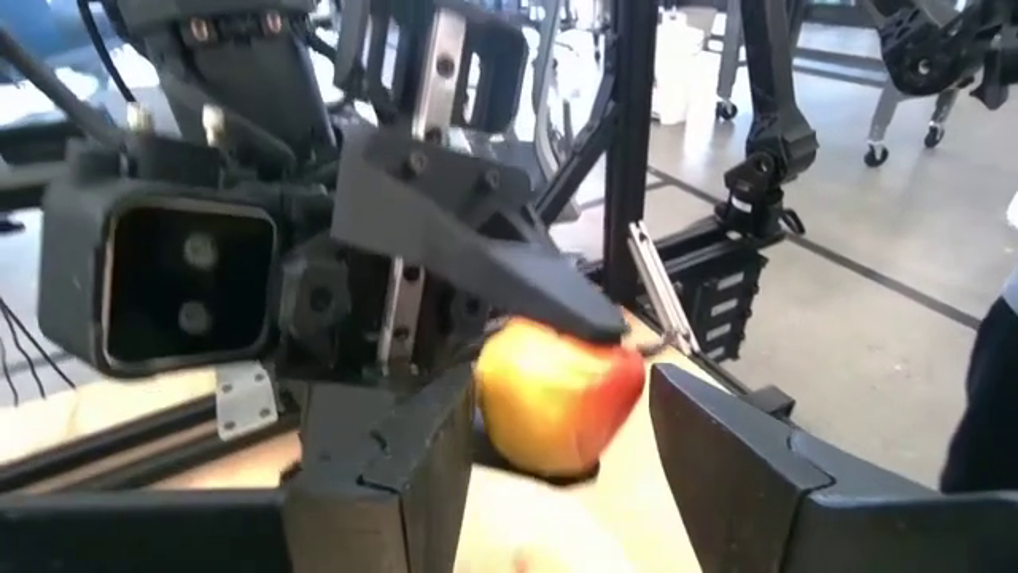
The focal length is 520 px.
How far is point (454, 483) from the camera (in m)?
0.083
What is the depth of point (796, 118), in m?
0.609
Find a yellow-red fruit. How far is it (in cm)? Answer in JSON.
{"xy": [555, 403], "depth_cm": 8.9}
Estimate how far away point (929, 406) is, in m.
1.455
